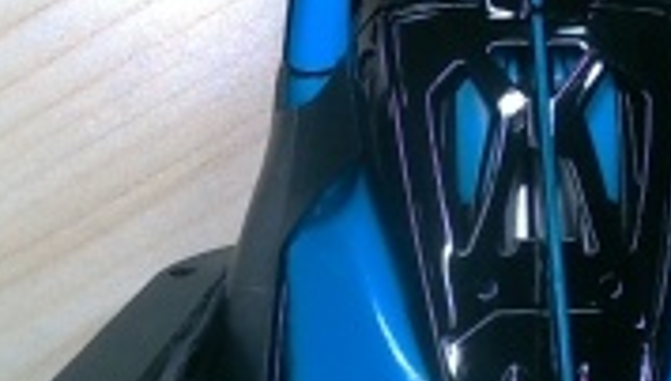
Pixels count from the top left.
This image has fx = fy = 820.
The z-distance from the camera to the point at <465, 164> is 7.5 centimetres.
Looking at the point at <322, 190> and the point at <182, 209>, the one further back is the point at <182, 209>.
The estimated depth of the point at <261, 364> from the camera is 7.3 centimetres.
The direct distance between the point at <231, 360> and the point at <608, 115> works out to 4.2 centimetres.
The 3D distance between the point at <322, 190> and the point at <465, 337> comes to 2.0 centimetres.
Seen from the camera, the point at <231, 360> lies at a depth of 7.7 centimetres.
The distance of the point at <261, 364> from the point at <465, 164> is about 2.6 centimetres.
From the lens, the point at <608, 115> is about 7.5 centimetres away.
